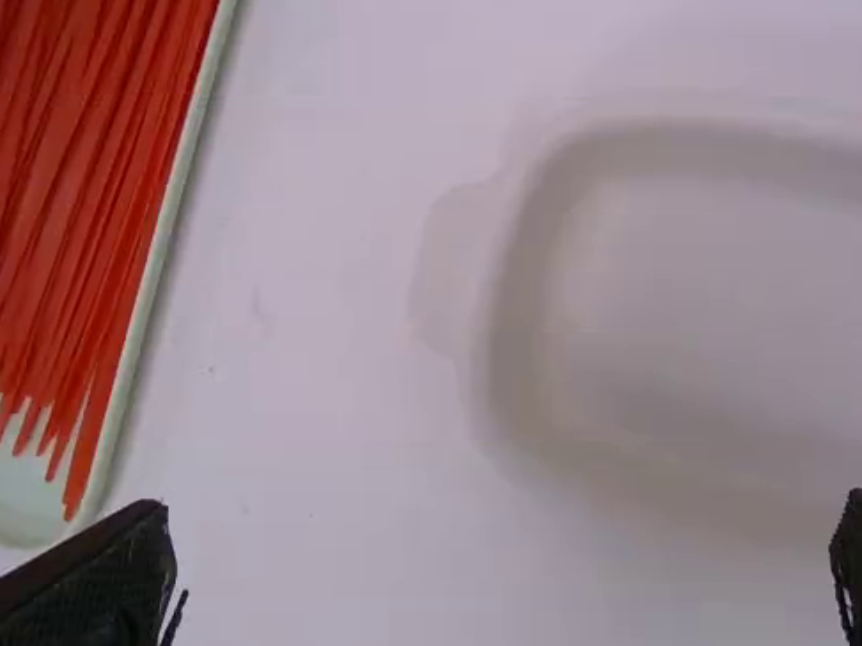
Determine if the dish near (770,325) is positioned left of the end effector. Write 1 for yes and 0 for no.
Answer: 0
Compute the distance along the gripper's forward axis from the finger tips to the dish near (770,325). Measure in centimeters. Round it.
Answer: about 16 cm
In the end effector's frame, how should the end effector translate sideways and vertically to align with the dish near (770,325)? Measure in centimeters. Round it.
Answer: right: 10 cm; down: 6 cm
